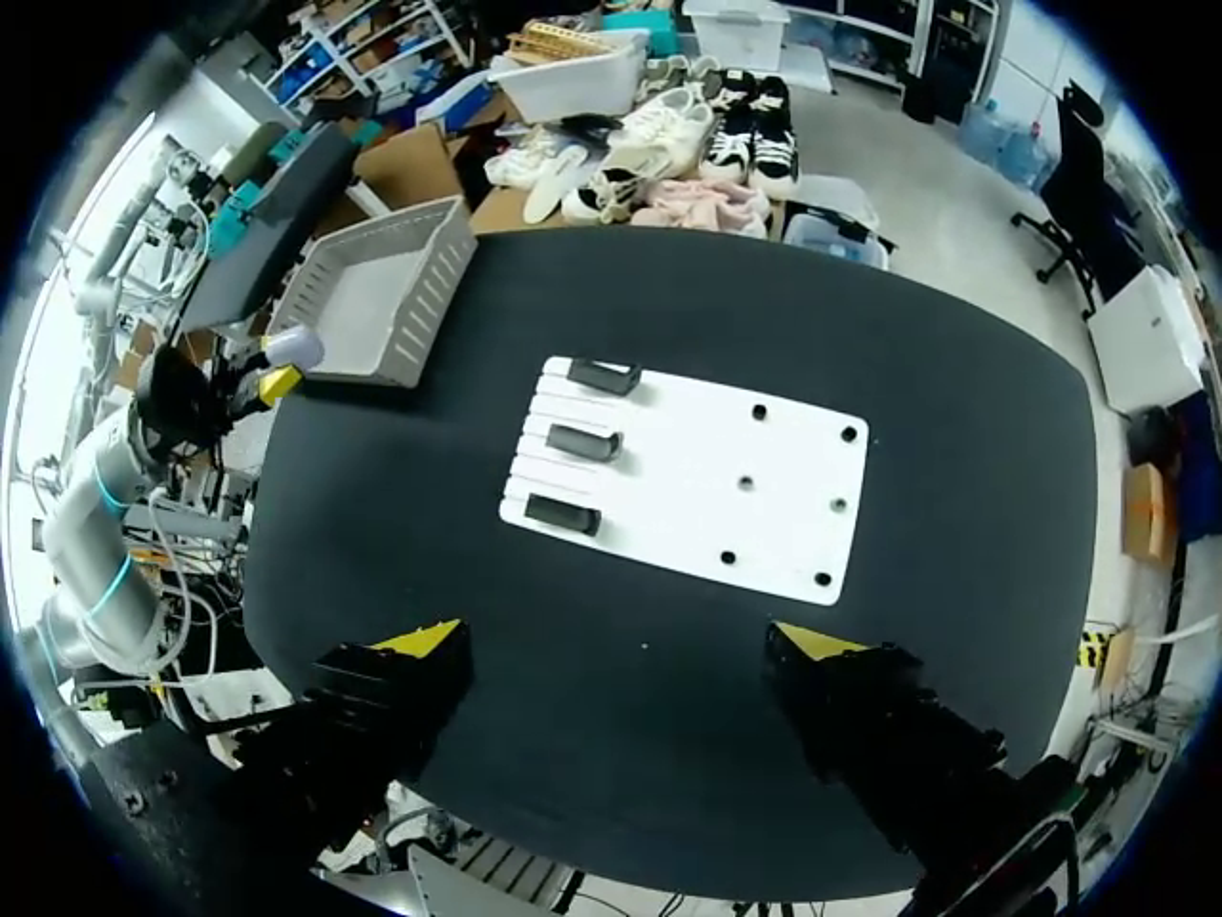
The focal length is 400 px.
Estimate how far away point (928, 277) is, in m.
1.03
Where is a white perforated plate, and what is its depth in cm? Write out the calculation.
Position in the image: (732, 497)
Edges: (666, 568), (709, 382)
Size in pixels = √((709 - 666)² + (568 - 382)²) = 191 px
Physical size ≈ 16.0 cm
Distance = focal length · physical size / size in pixels = 400 · 16.0 / 191 = 33.5 cm
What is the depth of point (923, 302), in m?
0.31
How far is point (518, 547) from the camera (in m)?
0.35
